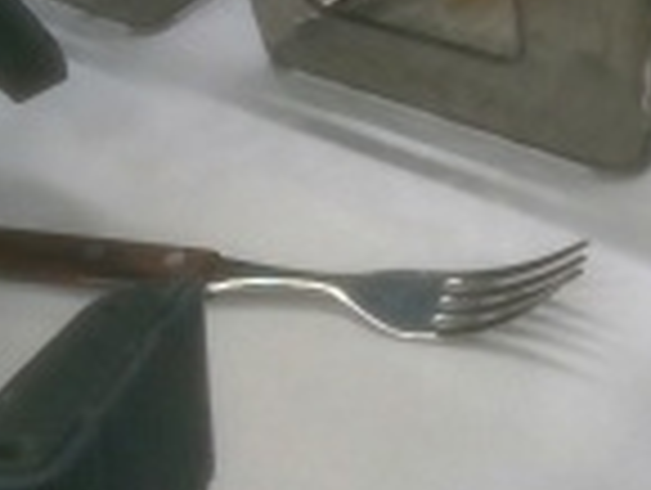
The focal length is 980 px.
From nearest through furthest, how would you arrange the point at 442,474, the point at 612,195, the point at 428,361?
the point at 442,474 < the point at 428,361 < the point at 612,195

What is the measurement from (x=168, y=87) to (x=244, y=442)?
0.166 meters

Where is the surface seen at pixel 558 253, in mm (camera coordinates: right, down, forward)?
(63, 2, 258)

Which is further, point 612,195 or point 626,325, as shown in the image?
point 612,195

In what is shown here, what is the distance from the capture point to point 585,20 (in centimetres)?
24.7

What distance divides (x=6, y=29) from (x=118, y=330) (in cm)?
22.9

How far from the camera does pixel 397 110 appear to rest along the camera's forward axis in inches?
12.75

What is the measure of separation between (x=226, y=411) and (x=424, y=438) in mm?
52

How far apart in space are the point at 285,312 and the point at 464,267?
0.165ft

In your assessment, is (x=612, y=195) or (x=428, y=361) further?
(x=612, y=195)

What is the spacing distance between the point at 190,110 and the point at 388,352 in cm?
14.0

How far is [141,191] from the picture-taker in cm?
32.3

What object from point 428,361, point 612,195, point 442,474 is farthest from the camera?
point 612,195

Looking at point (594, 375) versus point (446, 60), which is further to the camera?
point (446, 60)

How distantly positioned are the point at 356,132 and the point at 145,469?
24.6cm

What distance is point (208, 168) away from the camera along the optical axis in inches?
12.73

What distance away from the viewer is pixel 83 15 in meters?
0.415

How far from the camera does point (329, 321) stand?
0.263 meters

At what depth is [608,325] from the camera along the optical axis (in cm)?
24.0

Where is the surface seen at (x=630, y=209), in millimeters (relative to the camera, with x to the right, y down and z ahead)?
(87, -10, 268)

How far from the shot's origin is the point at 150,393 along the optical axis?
0.083 metres

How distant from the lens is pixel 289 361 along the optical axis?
0.839 ft

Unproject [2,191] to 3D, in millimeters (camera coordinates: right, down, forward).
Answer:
(-106, -18, 339)
